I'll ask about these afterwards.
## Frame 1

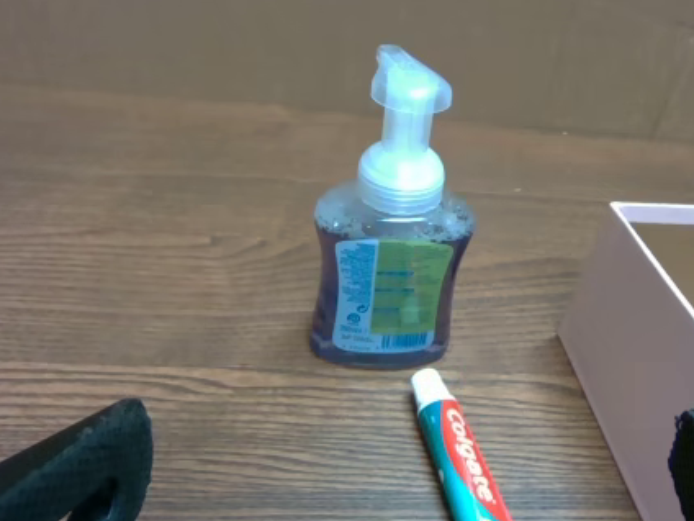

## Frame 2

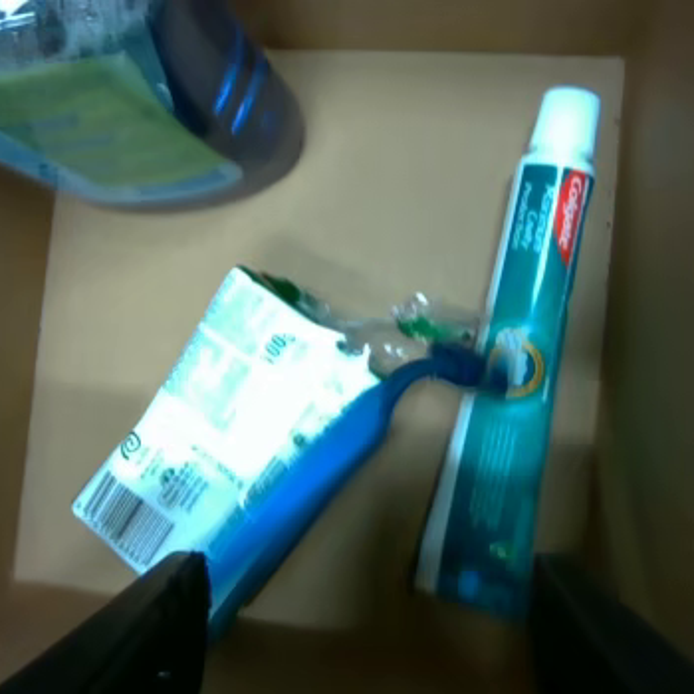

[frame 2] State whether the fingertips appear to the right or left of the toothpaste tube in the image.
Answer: left
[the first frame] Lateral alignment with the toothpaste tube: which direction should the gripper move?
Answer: right
